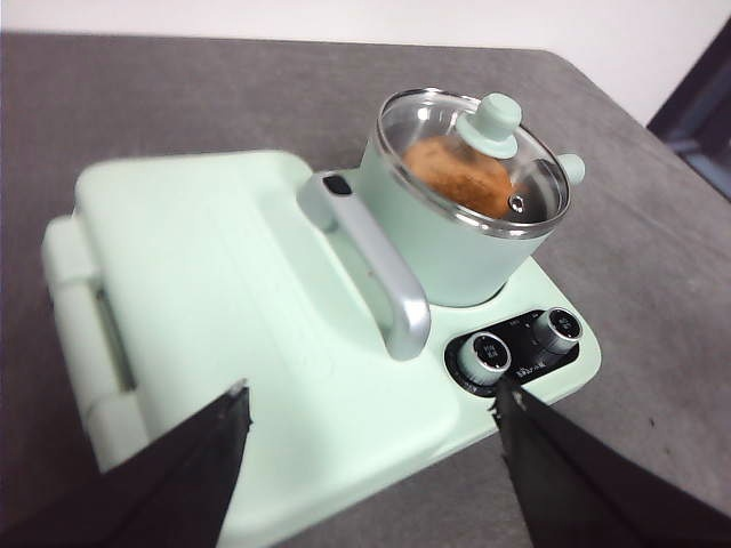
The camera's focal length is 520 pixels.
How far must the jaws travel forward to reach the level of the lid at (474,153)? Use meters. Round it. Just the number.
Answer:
0.27
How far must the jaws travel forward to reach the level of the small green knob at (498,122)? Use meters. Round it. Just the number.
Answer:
0.27
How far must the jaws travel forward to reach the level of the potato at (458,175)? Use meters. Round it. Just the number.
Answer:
0.27
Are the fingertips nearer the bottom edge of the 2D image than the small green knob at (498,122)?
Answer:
yes
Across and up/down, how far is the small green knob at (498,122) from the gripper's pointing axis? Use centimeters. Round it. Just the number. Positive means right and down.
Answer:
(8, -4)
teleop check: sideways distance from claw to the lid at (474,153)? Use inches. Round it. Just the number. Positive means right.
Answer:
3
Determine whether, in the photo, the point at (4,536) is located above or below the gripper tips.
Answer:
below
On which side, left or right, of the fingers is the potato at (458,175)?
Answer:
right
